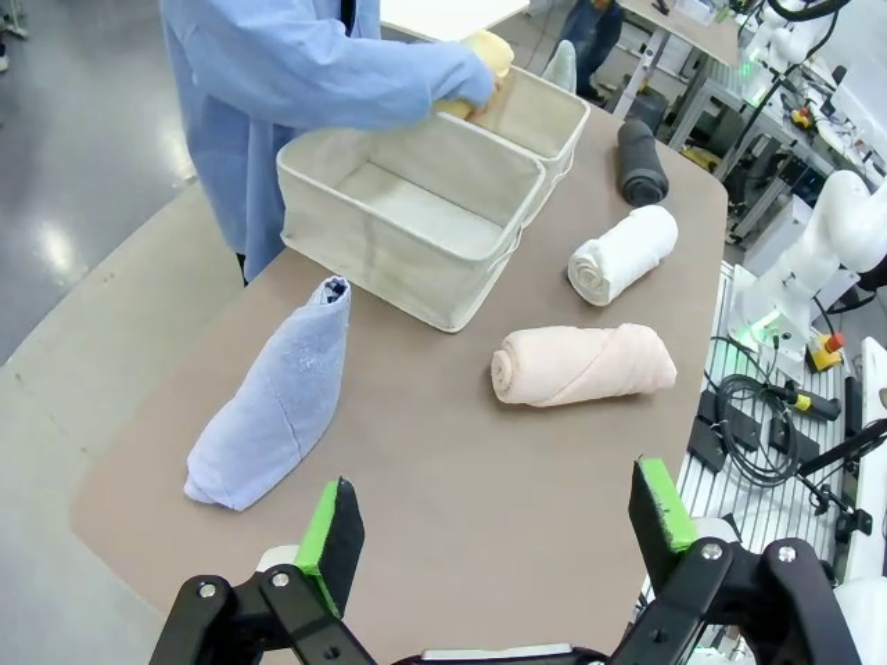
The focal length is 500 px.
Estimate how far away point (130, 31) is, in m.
2.355
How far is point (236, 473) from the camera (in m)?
0.438
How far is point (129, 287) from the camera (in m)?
1.499
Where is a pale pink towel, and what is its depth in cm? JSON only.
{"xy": [556, 366], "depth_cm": 54.5}
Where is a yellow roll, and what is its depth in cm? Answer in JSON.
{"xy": [488, 45], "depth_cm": 66.1}
